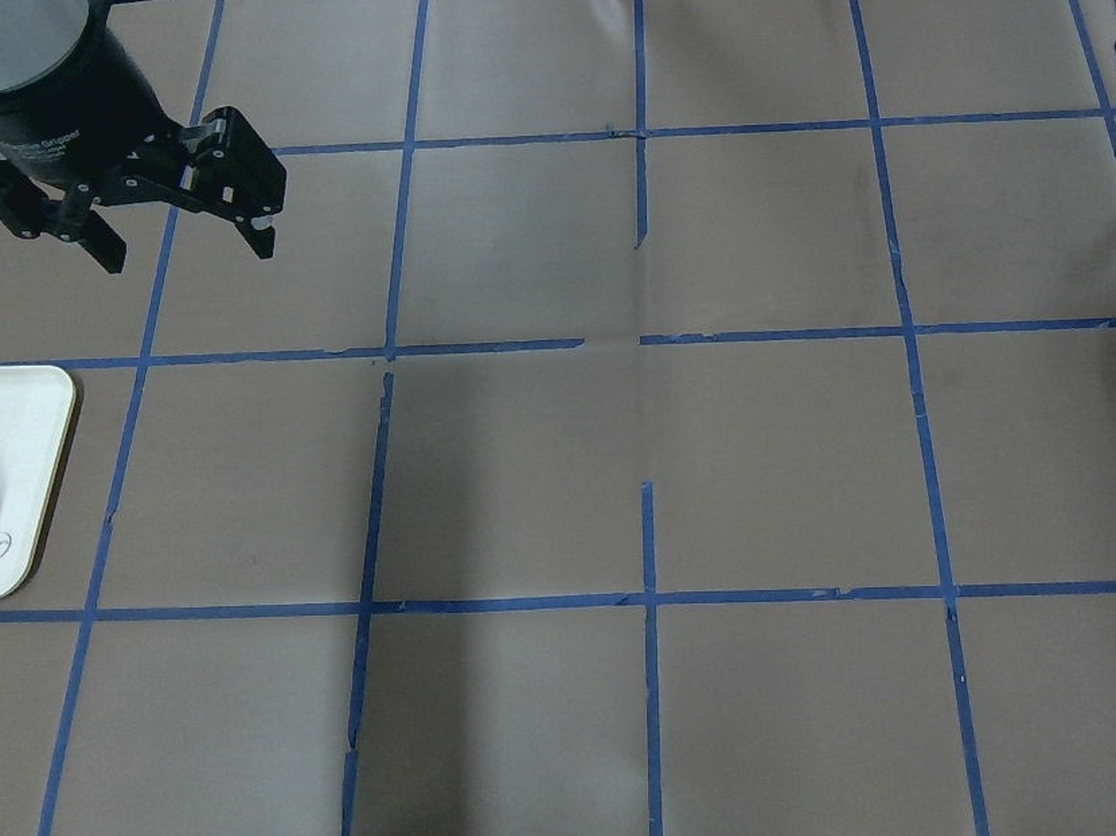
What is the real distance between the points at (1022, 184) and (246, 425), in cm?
78.4
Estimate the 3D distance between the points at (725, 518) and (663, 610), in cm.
9.5
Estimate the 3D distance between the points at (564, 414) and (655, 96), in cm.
36.9
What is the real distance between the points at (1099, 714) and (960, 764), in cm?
11.7
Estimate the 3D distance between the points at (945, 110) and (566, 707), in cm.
69.2
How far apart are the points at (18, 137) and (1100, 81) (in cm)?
97.0
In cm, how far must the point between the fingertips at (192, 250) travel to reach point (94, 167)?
12.5
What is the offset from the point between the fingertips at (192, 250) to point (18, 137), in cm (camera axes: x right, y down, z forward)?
-1.2, -3.4, -14.5
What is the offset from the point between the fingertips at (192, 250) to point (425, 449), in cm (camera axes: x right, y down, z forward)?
7.9, 14.8, 28.9
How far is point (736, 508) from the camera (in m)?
0.81
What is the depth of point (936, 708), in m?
0.74
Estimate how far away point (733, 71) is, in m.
1.00
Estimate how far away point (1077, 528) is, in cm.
79.0
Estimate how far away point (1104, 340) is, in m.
0.86
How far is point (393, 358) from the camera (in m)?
0.90
